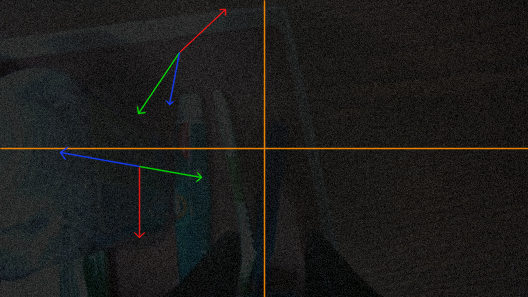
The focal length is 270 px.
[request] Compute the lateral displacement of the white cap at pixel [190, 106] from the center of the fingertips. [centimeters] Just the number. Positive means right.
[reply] -5.2
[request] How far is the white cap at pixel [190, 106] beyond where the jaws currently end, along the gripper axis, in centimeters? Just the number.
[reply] 11.0
